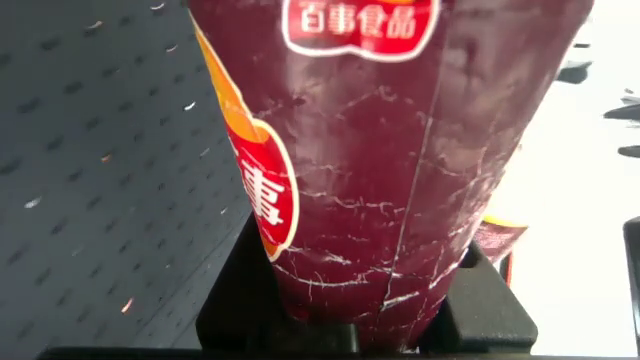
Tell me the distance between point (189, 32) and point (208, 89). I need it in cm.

It's about 7.9 cm.

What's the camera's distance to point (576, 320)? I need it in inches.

It's roughly 13.7 in from the lens.

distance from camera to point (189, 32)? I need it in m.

About 0.404 m.

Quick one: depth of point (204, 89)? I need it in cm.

It's 45.6 cm away.

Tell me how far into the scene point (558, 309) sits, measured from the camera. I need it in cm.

35.8 cm from the camera.

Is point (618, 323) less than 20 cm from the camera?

no

